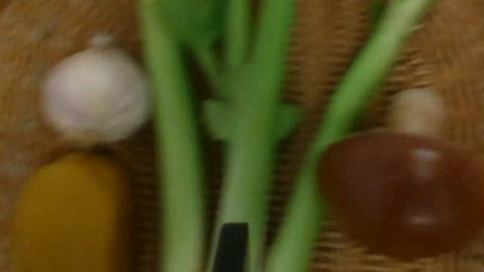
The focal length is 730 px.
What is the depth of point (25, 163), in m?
0.351
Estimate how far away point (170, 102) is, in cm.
33.9
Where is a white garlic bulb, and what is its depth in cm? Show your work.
Location: (94, 102)
Edges: (60, 133), (133, 60)
Span in pixels = √((133 - 60)² + (133 - 60)²) = 103 px
Physical span ≈ 4.8 cm
Depth = focal length · physical span / span in pixels = 730 · 4.8 / 103 = 34.0 cm
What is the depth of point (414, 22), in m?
0.331
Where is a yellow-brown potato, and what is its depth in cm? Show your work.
Location: (70, 238)
Edges: (11, 249), (129, 249)
Span in pixels = 129 - 11 = 118 px
Physical span ≈ 5.2 cm
Depth = focal length · physical span / span in pixels = 730 · 5.2 / 118 = 32.2 cm
